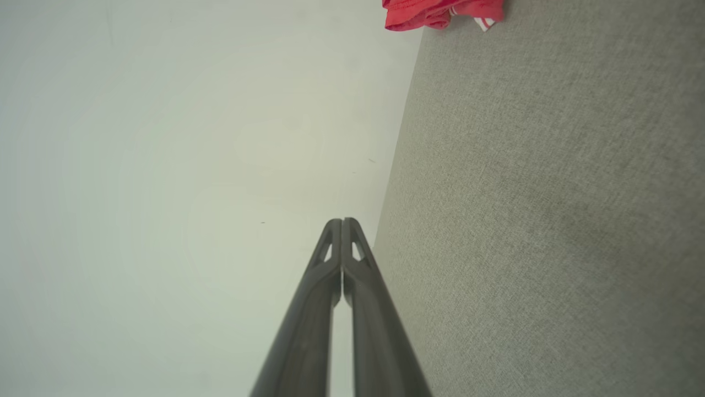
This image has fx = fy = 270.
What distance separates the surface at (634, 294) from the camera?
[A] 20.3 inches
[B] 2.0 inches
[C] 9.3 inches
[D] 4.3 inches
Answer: [D]
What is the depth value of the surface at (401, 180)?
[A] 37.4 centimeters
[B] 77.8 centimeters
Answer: [A]
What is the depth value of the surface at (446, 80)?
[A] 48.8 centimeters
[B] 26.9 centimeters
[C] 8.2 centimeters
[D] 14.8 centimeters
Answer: [B]
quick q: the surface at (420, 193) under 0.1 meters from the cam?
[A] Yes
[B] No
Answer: [B]
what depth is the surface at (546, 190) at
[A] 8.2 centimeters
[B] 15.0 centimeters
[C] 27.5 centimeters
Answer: [B]
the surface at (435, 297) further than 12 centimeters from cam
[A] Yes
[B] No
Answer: [A]
